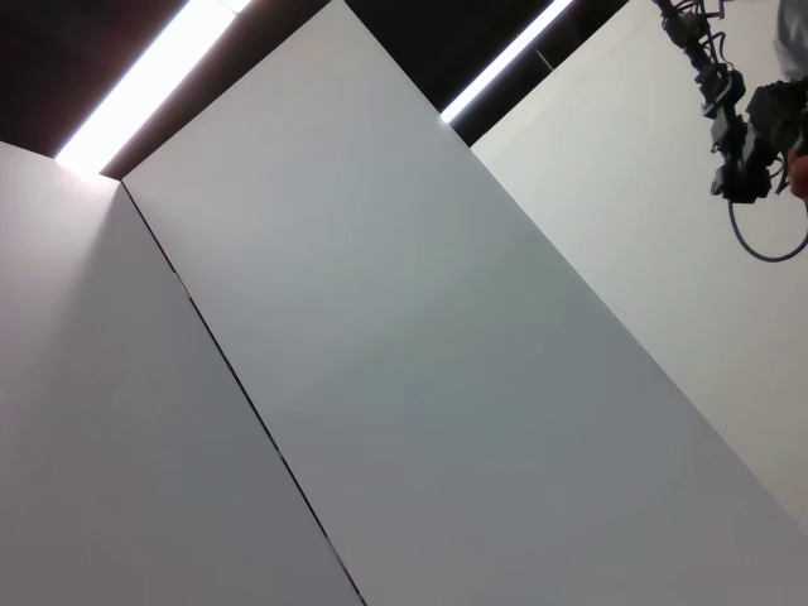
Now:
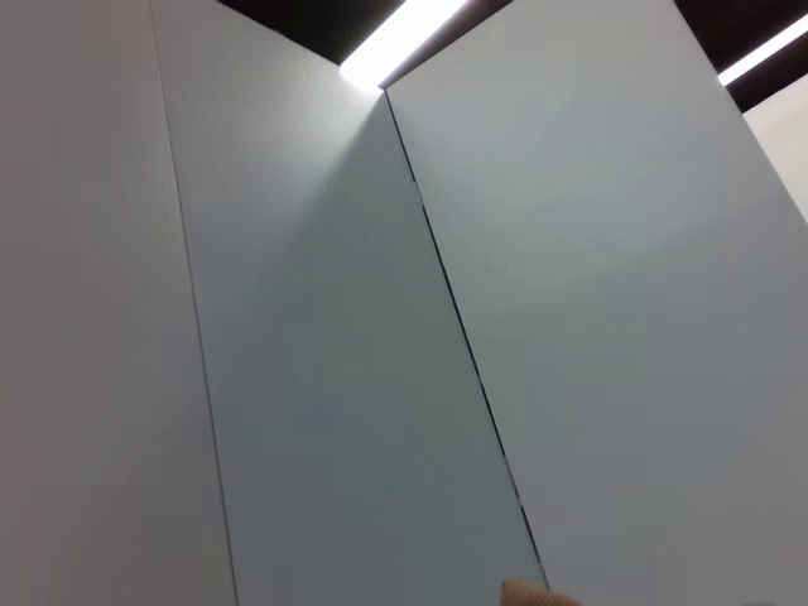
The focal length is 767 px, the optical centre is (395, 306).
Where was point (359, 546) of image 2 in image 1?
out of view
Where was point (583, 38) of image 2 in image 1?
[321, 107]
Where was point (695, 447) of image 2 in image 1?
[513, 485]
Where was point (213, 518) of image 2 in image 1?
out of view
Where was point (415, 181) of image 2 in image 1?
[175, 271]
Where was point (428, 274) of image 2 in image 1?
[210, 368]
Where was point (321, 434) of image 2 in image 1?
[127, 584]
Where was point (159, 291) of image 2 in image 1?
out of view
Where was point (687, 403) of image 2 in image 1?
[496, 443]
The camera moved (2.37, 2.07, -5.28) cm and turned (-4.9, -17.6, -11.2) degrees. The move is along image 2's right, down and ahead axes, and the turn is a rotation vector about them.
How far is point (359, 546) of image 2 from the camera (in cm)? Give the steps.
Match in image 1: out of view, so can't triangulate
Estimated depth ≈ 75.3 cm
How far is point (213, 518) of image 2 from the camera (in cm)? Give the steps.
Match in image 1: out of view, so can't triangulate
Estimated depth ≈ 64.3 cm
